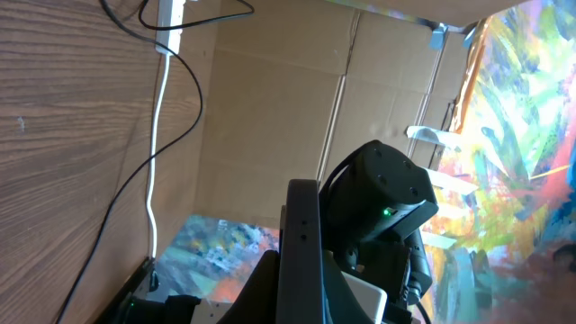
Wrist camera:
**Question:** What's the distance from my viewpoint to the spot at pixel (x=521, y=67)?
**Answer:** 101.6 centimetres

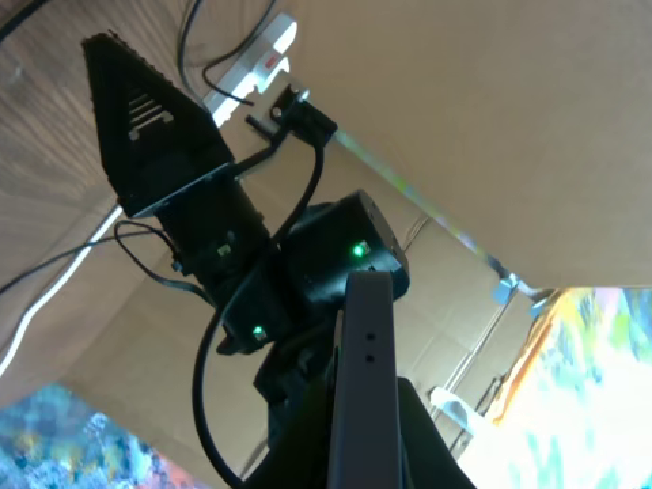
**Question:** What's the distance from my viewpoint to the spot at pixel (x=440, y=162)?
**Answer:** 85.7 centimetres

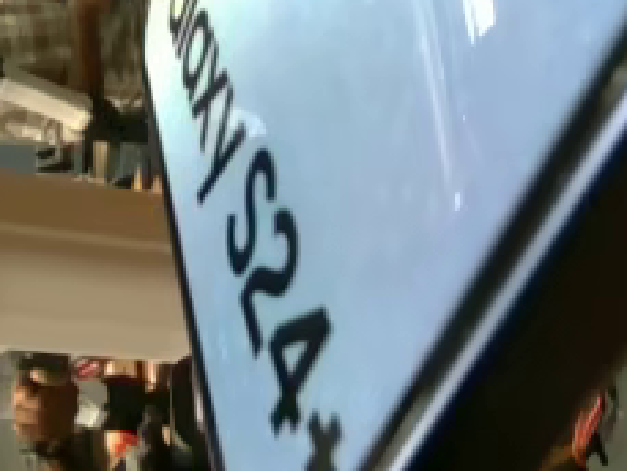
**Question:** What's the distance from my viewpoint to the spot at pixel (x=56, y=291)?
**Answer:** 30.3 centimetres

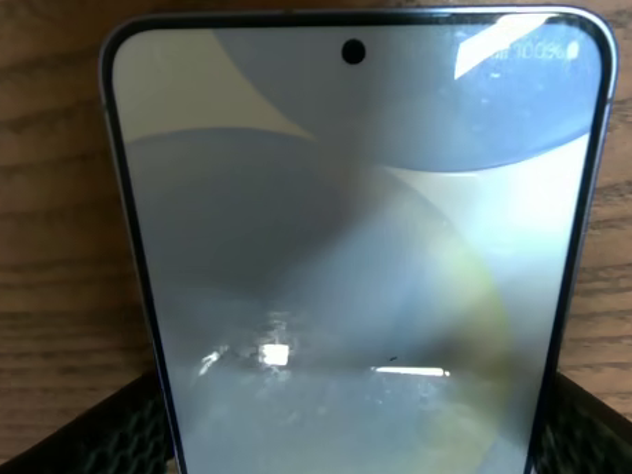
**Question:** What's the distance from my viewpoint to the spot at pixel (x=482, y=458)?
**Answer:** 8.5 centimetres

